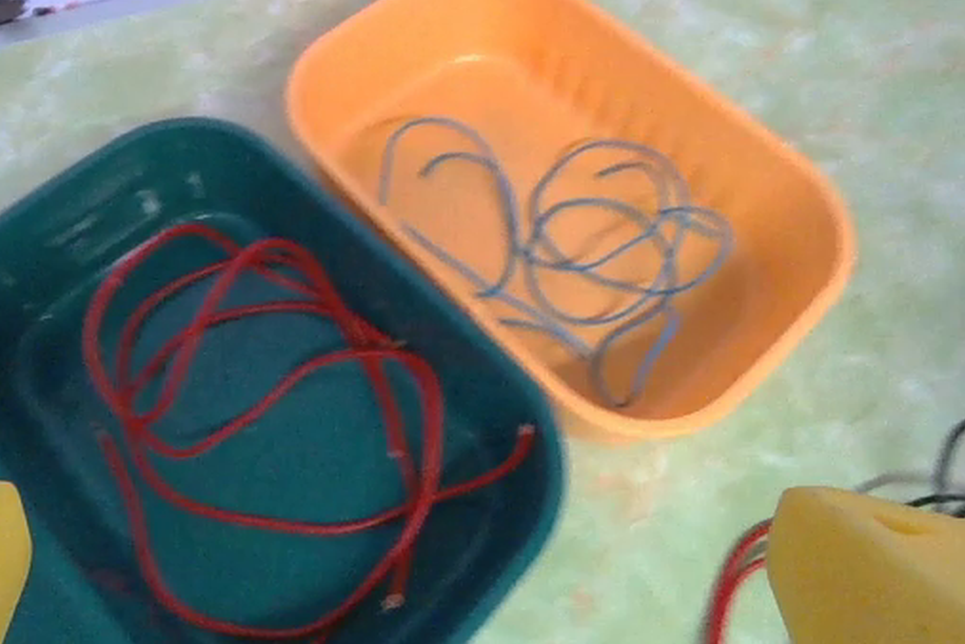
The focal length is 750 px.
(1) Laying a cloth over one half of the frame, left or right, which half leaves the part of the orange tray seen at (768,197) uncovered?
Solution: left
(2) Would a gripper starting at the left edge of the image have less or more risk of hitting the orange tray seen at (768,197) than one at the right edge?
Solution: less
